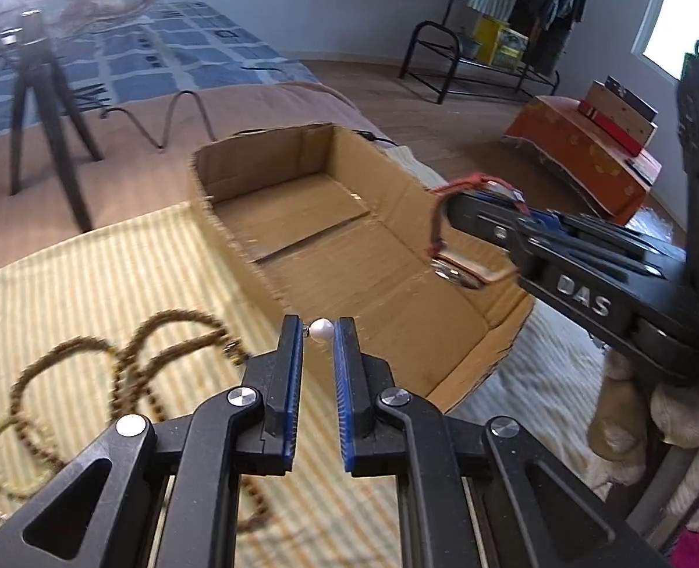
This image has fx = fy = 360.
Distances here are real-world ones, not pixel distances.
Query: Judging from the image, how far is point (304,544) from point (453,231)?
Result: roughly 26 cm
Query: Judging from the image, how far is point (363,104) from point (231,4)?
Result: roughly 76 cm
Query: Judging from the image, how far is point (343,407) from point (140,247)?
Result: roughly 25 cm
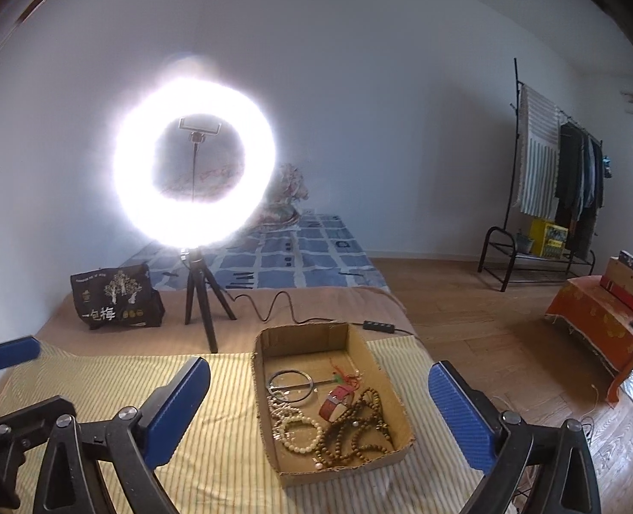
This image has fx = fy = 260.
Query: Judging from the image, how far is point (360,299) from point (231,221)?
Result: roughly 38 cm
Query: Judging from the image, how far is point (436,253) from point (518,192)?
Result: roughly 82 cm
Query: Judging from the image, how far is point (197,246) from point (451,179)?
Result: roughly 182 cm
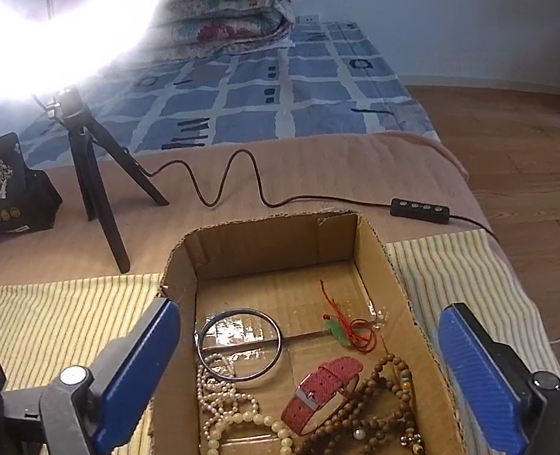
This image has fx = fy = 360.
Query: Judging from the image, how far is point (554,149) from point (450,236)?
Result: roughly 113 cm
Query: Judging from the image, how far is point (193,86) from point (338,283)?
Result: roughly 69 cm
Query: Judging from the image, how far is point (34,357) from point (204,38)?
Result: roughly 98 cm
